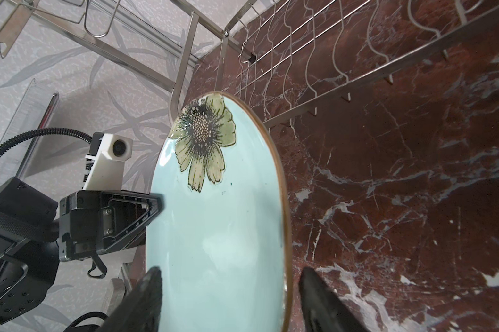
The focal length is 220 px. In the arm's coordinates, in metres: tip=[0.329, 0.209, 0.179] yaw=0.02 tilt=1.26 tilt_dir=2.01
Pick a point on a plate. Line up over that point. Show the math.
Plate: at (220, 235)
Spot straight below the gripper: (265, 280)
Error right in the picture ≈ -0.046 m
Error up in the picture ≈ 0.031 m
Picture right, in the arm's axes = (cos(yaw), sin(yaw)) = (cos(0.02), sin(0.02)) = (1.000, 0.020)
Picture up, in the arm's axes = (-sin(yaw), cos(yaw)) = (-0.020, 1.000)
Move = error right · picture right + error up · picture up = -0.046 · (1.000, 0.020) + 0.031 · (-0.020, 1.000) = (-0.047, 0.030) m
New position = tip + move = (0.329, 0.209) + (-0.047, 0.030) = (0.282, 0.239) m
Distance to move = √((-0.047)² + 0.030²) = 0.056 m
Lined up to begin with (within 0.02 m)? 0.056 ≥ 0.02, so no
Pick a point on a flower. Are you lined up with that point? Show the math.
Flower: at (204, 127)
Spot straight below the gripper: (265, 280)
Error right in the picture ≈ -0.032 m
Error up in the picture ≈ 0.103 m
Picture right, in the arm's axes = (cos(yaw), sin(yaw)) = (cos(0.02), sin(0.02)) = (1.000, 0.020)
Picture up, in the arm's axes = (-sin(yaw), cos(yaw)) = (-0.020, 1.000)
Move = error right · picture right + error up · picture up = -0.032 · (1.000, 0.020) + 0.103 · (-0.020, 1.000) = (-0.034, 0.102) m
New position = tip + move = (0.329, 0.209) + (-0.034, 0.102) = (0.295, 0.311) m
Distance to move = √((-0.034)² + 0.102²) = 0.108 m
Lined up (within 0.02 m)? 0.108 ≥ 0.02, so no
